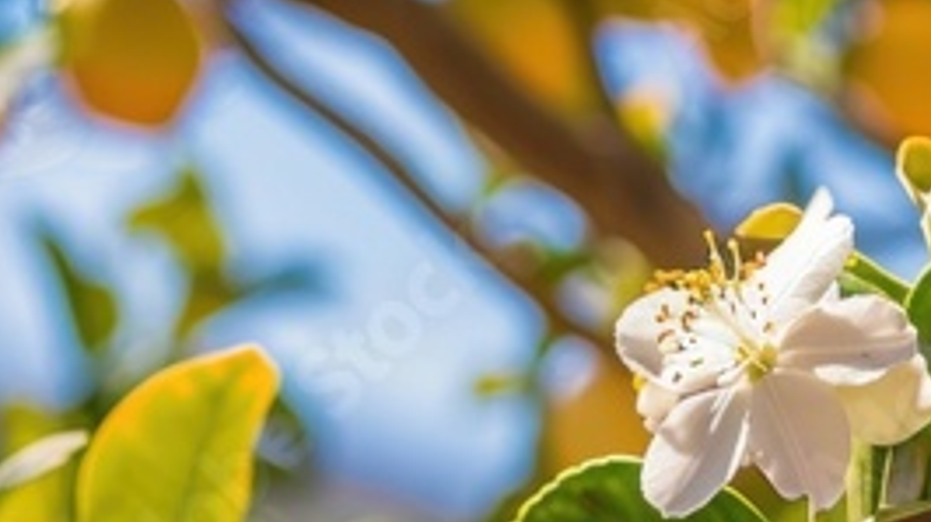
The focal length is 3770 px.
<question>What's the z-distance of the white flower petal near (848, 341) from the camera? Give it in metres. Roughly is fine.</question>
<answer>0.71m.</answer>
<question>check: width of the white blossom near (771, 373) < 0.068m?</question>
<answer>yes</answer>
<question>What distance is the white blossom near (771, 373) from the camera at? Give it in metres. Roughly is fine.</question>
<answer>0.72m, roughly.</answer>
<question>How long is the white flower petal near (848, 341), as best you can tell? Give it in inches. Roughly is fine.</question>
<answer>1in end to end.</answer>
